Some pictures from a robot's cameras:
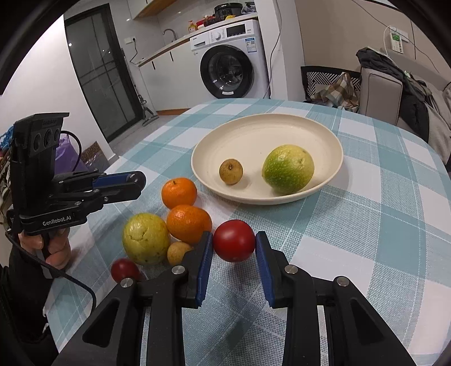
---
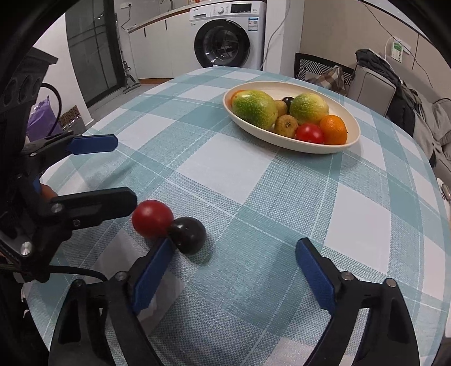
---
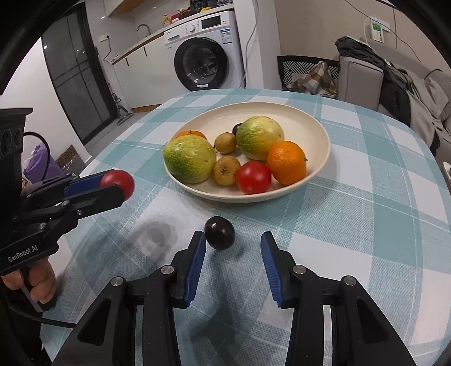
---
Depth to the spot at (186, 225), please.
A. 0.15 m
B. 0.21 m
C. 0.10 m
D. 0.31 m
A.

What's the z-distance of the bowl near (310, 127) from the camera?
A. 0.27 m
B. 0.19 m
B.

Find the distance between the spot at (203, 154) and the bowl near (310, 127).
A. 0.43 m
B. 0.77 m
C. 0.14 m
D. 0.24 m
C.

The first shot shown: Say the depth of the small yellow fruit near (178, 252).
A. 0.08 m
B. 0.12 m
B.

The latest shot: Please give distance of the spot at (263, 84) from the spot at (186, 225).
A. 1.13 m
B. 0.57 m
A.

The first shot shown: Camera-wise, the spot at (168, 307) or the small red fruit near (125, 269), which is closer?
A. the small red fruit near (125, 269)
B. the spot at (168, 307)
B.

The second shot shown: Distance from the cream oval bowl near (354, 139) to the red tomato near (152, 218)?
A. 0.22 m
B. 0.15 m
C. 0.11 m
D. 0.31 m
A.

